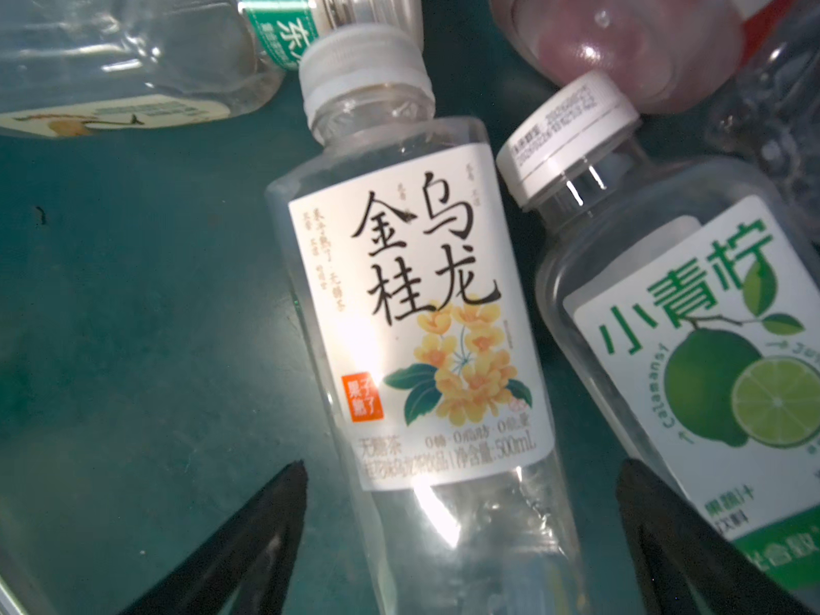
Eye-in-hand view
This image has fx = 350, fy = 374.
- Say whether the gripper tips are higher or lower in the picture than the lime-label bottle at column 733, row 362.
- Lower.
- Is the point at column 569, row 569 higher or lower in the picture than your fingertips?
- Lower.
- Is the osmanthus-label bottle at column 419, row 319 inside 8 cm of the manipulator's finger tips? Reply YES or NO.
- YES.
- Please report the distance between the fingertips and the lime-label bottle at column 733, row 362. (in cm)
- ~8 cm.
